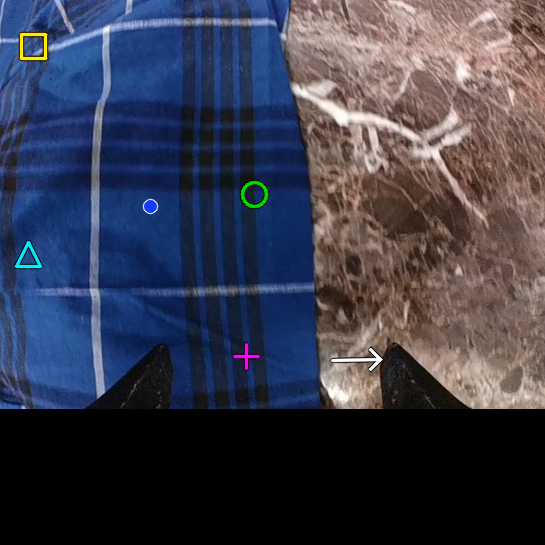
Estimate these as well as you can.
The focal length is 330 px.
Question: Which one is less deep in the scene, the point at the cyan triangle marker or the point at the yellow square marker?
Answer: Pretty sure it's the point at the cyan triangle marker.

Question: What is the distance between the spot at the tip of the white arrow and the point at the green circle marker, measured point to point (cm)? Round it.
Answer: I'd say 10 cm.

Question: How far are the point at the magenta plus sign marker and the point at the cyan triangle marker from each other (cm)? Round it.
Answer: Just about 10 cm.

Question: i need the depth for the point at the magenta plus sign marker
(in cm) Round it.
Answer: The depth is 13 cm.

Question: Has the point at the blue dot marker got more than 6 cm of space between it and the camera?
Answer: yes

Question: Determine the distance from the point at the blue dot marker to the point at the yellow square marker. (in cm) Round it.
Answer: About 12 cm.

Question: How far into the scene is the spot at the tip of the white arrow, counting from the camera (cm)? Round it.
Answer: Roughly 14 cm.

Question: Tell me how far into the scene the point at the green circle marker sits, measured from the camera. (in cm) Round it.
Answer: Roughly 14 cm.

